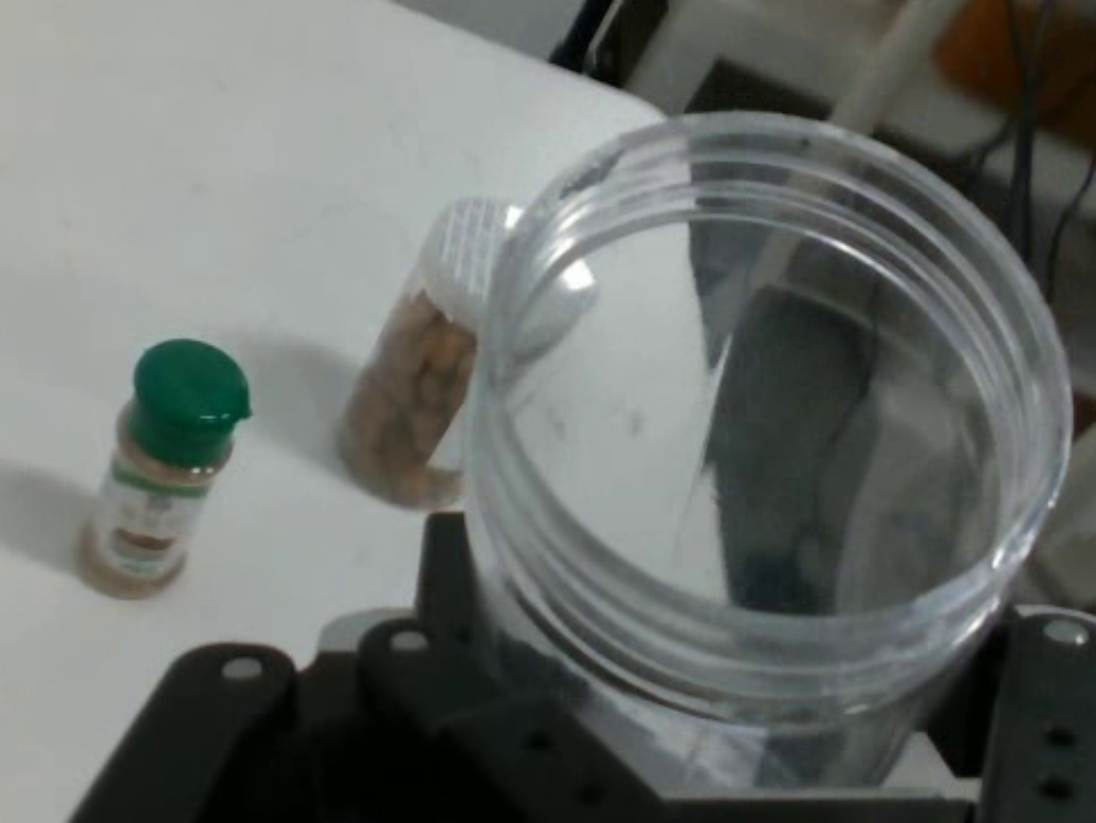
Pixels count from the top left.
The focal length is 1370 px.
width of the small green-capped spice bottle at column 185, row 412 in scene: 1.2 in.
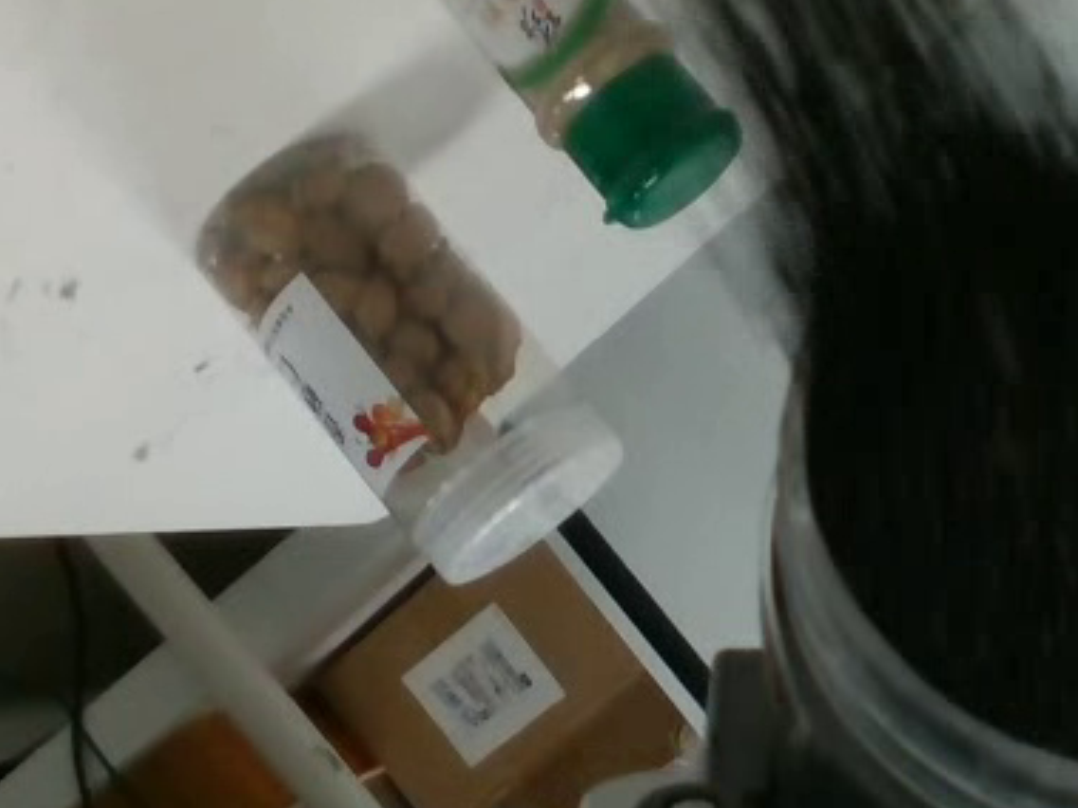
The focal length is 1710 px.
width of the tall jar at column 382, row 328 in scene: 2.4 in.
